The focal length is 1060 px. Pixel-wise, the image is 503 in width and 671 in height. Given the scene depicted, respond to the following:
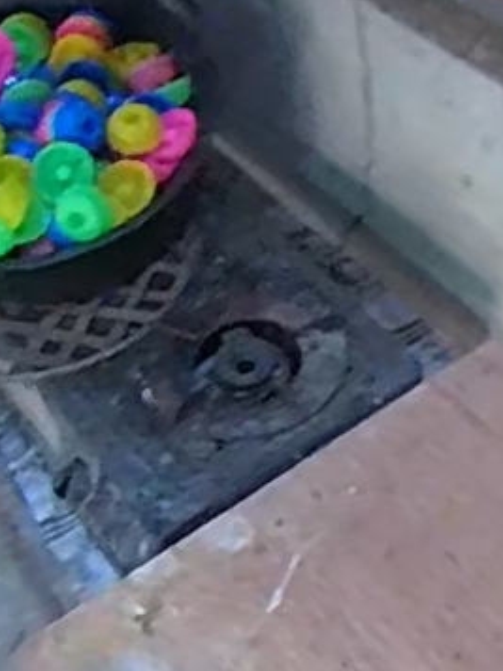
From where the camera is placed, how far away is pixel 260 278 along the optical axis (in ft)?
4.288

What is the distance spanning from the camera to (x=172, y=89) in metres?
1.178

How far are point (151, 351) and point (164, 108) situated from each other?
0.892ft

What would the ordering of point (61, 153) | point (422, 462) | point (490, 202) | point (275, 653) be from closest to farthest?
point (275, 653)
point (422, 462)
point (61, 153)
point (490, 202)

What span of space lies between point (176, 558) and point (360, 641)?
11.2cm

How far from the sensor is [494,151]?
3.872ft

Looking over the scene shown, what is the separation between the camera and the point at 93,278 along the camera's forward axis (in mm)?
1224

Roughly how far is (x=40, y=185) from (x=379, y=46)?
17.10 inches

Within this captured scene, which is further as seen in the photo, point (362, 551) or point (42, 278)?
point (42, 278)

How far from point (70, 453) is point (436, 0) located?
67.5 centimetres

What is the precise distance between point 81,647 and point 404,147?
925 mm

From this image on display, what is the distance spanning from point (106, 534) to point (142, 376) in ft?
0.607

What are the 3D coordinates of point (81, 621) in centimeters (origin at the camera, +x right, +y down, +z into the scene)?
(-9.1, 15.4, 57.1)

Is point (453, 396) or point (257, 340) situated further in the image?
point (257, 340)

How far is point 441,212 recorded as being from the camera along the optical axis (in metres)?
1.365

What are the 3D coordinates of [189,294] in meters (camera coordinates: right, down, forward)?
(-0.073, -0.048, 1.257)

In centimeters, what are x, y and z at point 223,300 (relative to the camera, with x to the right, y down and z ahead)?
(-3.3, -4.1, 125.3)

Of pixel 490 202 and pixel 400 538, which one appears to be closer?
pixel 400 538

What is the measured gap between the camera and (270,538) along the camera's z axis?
0.591 meters

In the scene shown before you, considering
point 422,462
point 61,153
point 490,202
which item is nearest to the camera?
point 422,462

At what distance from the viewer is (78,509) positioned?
1128 millimetres

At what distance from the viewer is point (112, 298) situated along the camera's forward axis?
125.5 centimetres

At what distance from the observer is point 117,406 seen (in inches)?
45.55
